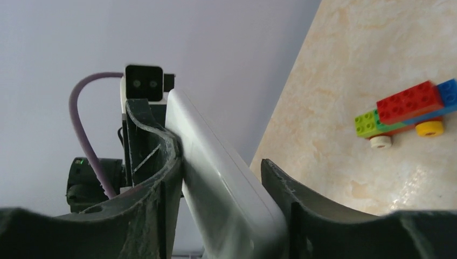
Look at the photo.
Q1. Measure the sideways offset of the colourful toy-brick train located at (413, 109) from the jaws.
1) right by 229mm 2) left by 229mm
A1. 1

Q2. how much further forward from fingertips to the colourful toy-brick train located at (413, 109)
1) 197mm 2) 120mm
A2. 2

